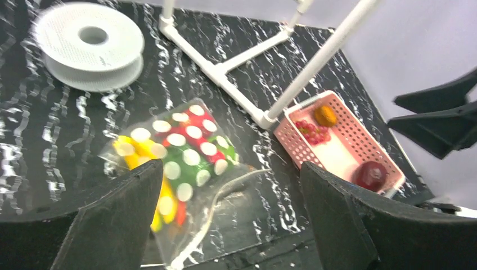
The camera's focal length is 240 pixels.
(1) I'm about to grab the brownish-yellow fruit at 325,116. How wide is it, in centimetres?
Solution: 4.5
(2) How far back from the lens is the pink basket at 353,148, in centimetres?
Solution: 64.0
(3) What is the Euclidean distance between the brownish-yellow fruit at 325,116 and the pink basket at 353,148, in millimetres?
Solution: 120
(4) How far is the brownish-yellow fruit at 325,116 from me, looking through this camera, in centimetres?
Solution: 61.7
